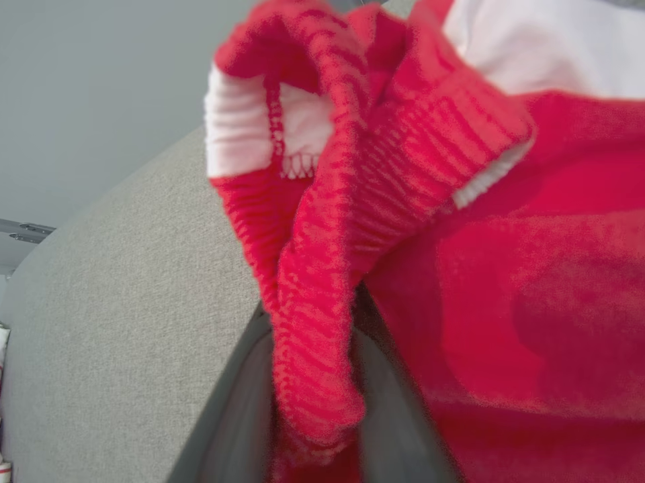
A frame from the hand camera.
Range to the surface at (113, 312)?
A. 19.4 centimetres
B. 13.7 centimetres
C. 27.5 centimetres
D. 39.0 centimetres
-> C.
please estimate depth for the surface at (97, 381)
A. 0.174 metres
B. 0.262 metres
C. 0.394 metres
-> B.
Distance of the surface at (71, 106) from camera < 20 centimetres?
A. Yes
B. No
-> B.
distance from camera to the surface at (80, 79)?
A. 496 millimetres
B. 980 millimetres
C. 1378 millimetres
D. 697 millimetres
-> A.
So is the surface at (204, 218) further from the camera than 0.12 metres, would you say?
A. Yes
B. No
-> A.
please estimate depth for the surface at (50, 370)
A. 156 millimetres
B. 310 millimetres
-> B.
